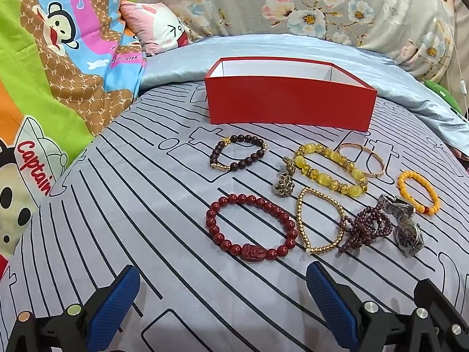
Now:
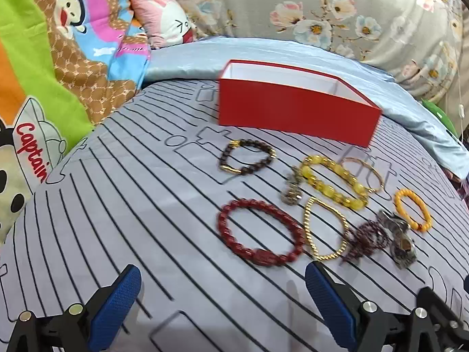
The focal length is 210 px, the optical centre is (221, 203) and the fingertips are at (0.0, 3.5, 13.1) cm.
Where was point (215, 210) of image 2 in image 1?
[205, 208]
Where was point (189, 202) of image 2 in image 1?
[180, 202]
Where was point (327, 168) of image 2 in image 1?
[322, 156]
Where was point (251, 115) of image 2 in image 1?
[243, 111]
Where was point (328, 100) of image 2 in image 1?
[321, 86]
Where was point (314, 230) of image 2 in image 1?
[308, 221]
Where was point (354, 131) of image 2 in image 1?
[351, 115]
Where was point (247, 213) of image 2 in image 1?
[237, 209]
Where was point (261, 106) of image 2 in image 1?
[253, 100]
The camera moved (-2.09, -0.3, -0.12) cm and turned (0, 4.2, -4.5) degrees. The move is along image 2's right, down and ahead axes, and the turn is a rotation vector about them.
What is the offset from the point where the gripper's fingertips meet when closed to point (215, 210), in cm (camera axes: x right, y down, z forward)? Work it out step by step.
Same point in image 1: (205, 208)
Lens distortion: small
Without the rotation = (205, 208) rotated by (0, -4.2, 4.5) degrees = (189, 206)
Parallax in x = 189 - 215 = -26 px
Pixels from centre = 189 - 221 = -32 px
Depth = (focal length * move right - pixels from centre * move ahead) / parallax = (210 * (-2.09) - (-32) * (-0.12)) / (-26) = (-438.9 - 3.84) / (-26) = -442.74 / (-26) = 17.0 cm
Right of the camera = (x - centre x) * depth / focal length = (215 - 221) * 17.0 / 210 = -0.5 cm
Down from the camera = (y - centre y) * depth / focal length = (210 - 203) * 17.0 / 210 = 0.6 cm
Offset = (right, down, depth) - fingertips = (-0.5, 0.6, 17.0) - (0.0, 3.5, 13.1) = (-0.5, -2.9, 3.9) cm
Is that point where the fingertips would close? no
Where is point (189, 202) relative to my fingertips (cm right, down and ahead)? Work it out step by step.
Same point in image 1: (180, 202)
Lens distortion: small
Without the rotation = (180, 202) rotated by (0, -4.2, 4.5) degrees = (164, 198)
Parallax in x = 164 - 189 = -25 px
Pixels from centre = 164 - 221 = -57 px
Depth = (focal length * move right - pixels from centre * move ahead) / parallax = (210 * (-2.09) - (-57) * (-0.12)) / (-25) = (-438.9 - 6.84) / (-25) = -445.74 / (-25) = 17.8 cm
Right of the camera = (x - centre x) * depth / focal length = (189 - 221) * 17.8 / 210 = -2.7 cm
Down from the camera = (y - centre y) * depth / focal length = (202 - 203) * 17.8 / 210 = -0.1 cm
Offset = (right, down, depth) - fingertips = (-2.7, -0.1, 17.8) - (0.0, 3.5, 13.1) = (-2.7, -3.6, 4.7) cm
Is that point where the fingertips would close? no
